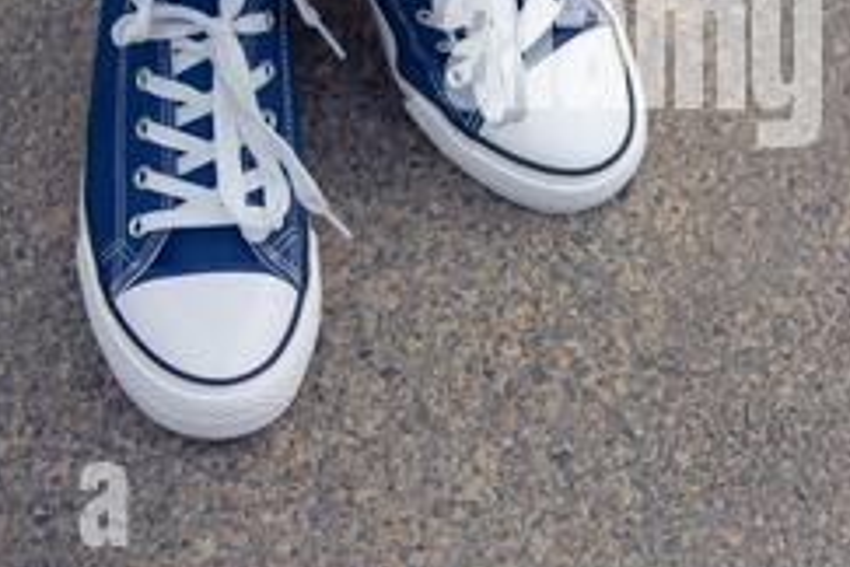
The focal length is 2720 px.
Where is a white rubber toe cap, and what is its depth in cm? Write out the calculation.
Position in the image: (211, 320)
Edges: (120, 313), (292, 323)
Size in pixels = sqrt((292 - 120)**2 + (323 - 313)**2) = 172 px
Actual size ~ 6.8 cm
Distance = focal length * actual size / size in pixels = 2720 * 6.8 / 172 = 107.5 cm
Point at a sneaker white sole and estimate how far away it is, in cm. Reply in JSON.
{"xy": [494, 162], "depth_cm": 114.5}
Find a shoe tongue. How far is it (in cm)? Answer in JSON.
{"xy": [208, 239], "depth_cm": 109.7}
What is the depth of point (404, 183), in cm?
116.8
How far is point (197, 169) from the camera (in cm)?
110.6
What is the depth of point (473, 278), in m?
1.145
